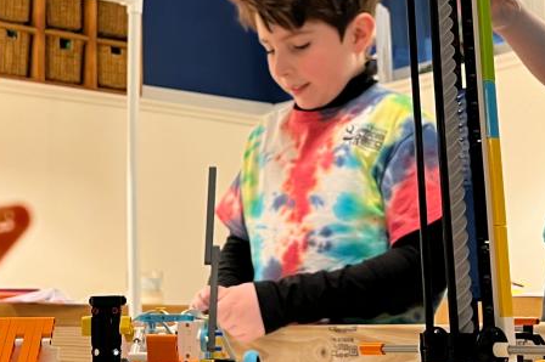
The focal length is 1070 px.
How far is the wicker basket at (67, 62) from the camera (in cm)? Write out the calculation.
Opposite edges: (64, 33), (64, 85)
Physical size ≈ 16.5 cm
Size in pixels = 85 - 33 = 52 px
Depth = focal length · physical size / size in pixels = 1070 · 16.5 / 52 = 339.5 cm
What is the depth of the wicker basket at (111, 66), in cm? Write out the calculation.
Opposite edges: (111, 41), (111, 90)
Physical size ≈ 16.0 cm
Size in pixels = 90 - 41 = 49 px
Depth = focal length · physical size / size in pixels = 1070 · 16.0 / 49 = 349.4 cm
